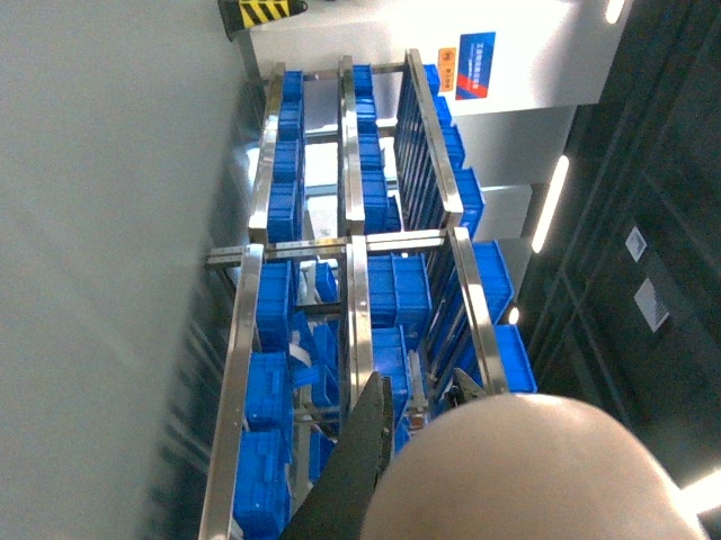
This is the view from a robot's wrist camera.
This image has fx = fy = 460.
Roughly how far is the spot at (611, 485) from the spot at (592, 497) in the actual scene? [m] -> roughly 0.004 metres
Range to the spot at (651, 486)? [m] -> The spot at (651, 486) sits about 0.068 metres away.
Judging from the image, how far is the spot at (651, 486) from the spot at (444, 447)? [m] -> Just about 0.032 metres.
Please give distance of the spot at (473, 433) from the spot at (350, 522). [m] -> 0.026 metres or so.
